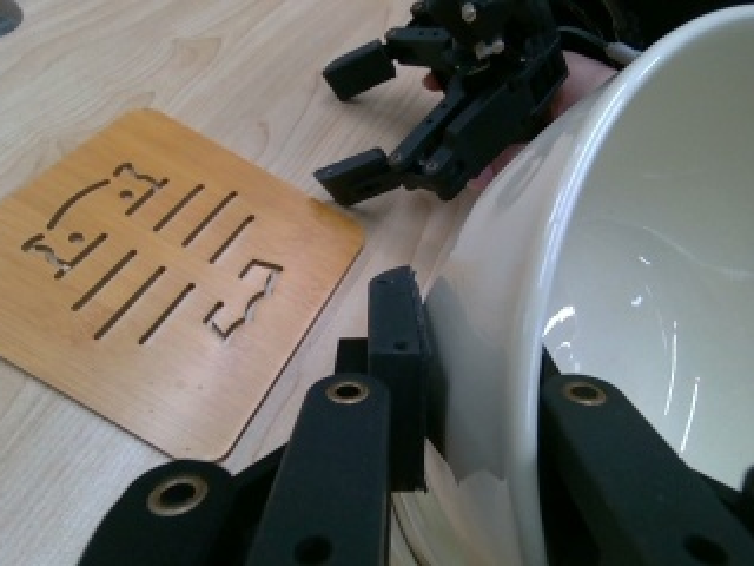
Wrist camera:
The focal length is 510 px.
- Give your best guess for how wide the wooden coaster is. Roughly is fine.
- 14 cm
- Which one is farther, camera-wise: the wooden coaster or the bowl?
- the wooden coaster
